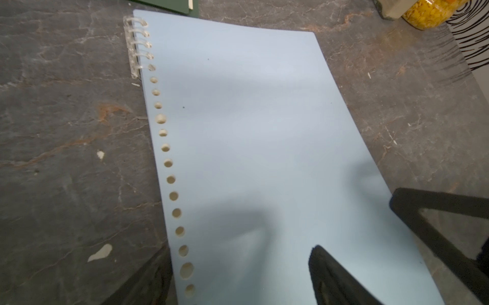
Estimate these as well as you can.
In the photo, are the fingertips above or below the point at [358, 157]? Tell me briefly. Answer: The fingertips appear below the point at [358, 157] in the photo.
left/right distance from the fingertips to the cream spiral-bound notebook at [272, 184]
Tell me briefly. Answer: About 2.2 centimetres right.
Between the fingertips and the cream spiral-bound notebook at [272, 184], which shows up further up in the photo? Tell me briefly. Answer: The cream spiral-bound notebook at [272, 184] is further up in the photo.
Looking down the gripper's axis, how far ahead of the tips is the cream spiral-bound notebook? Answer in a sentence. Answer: I'd say 4.1 centimetres.
